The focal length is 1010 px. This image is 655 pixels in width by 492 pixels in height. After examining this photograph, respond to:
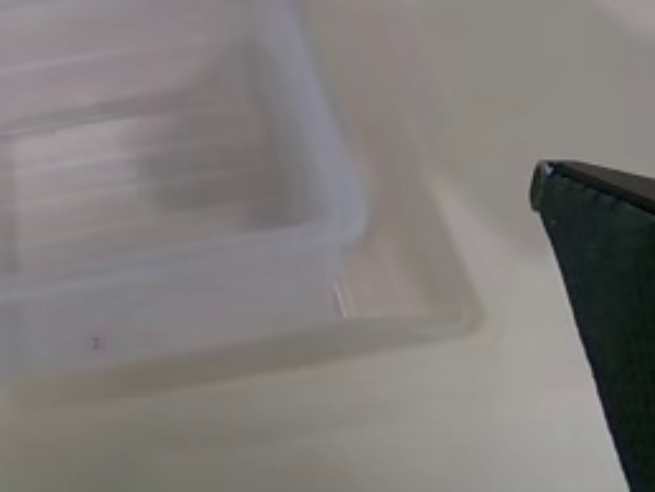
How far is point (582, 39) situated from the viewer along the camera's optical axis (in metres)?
0.337

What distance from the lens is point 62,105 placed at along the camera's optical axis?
30.6 cm

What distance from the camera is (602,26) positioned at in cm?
34.1

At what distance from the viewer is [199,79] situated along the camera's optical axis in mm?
316

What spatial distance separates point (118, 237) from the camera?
283 millimetres

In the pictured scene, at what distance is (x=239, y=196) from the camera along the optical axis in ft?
0.959

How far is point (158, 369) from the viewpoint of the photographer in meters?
0.259

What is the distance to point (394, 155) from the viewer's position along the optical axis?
0.302 m

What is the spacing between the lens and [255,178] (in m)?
0.296

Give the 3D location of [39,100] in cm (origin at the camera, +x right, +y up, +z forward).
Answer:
(-9.0, 4.5, 30.5)
